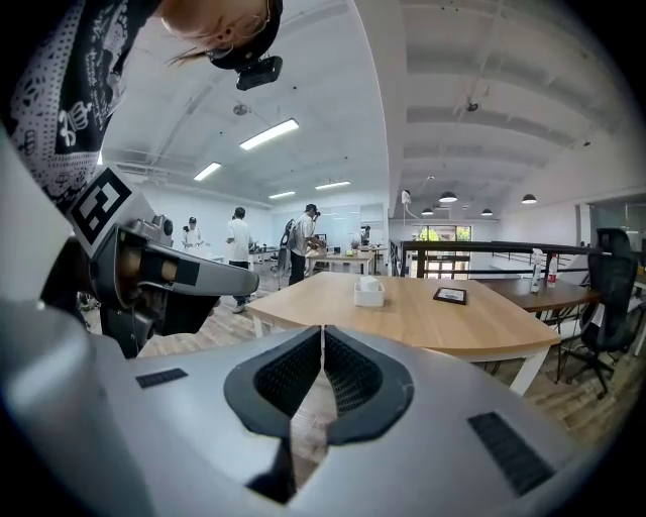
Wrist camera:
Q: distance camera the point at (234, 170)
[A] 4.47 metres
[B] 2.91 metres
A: A
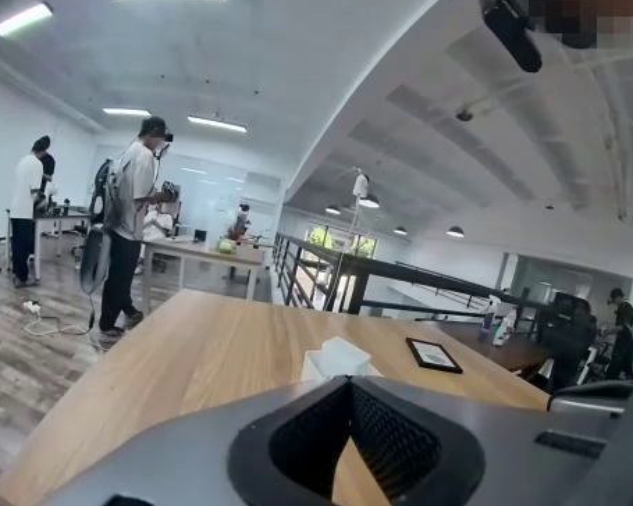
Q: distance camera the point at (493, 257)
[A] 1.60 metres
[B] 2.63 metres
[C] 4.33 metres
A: C
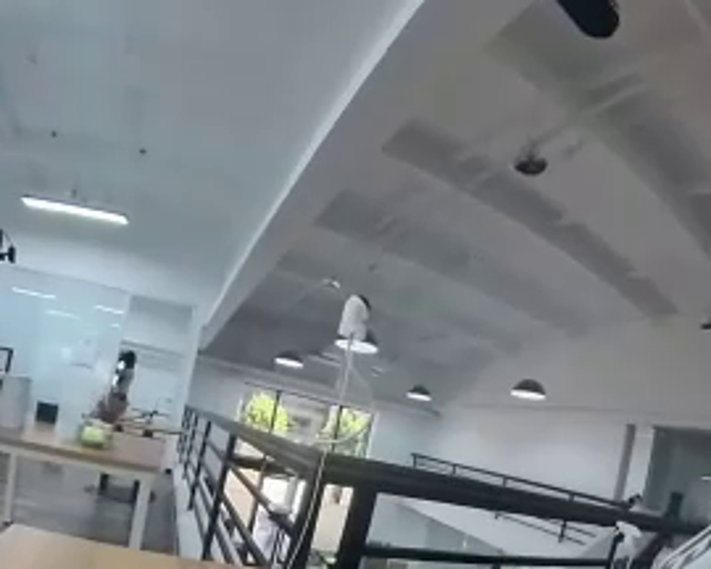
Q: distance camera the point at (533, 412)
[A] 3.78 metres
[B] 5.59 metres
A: B
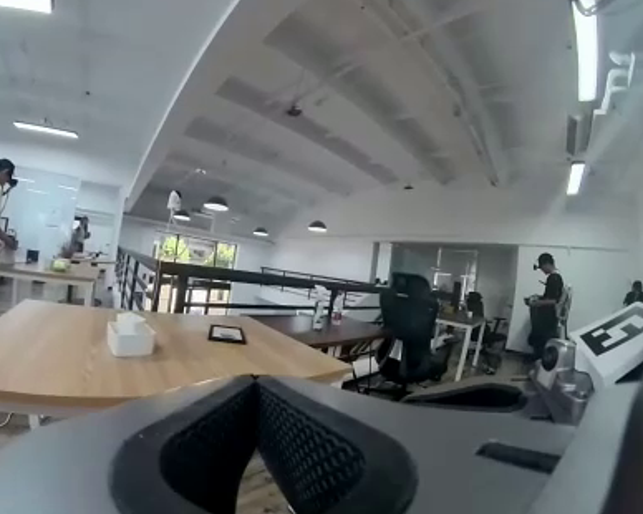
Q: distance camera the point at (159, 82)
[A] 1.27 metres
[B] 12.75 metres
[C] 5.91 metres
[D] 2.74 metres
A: D
